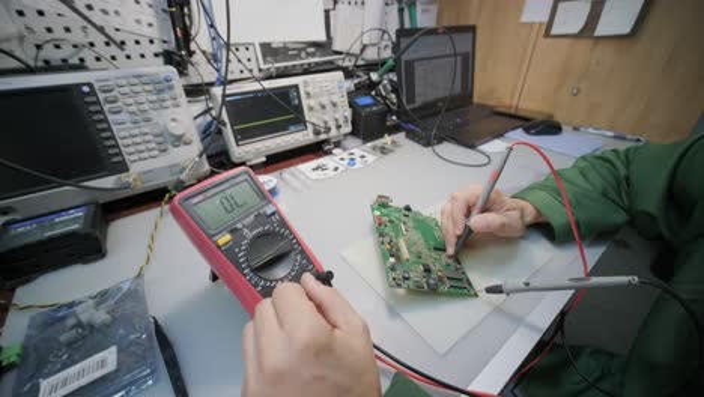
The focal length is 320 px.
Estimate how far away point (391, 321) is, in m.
0.287
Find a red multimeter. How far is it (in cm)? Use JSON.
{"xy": [242, 235], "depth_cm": 29.3}
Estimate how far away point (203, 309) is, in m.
0.298
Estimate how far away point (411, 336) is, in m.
0.277
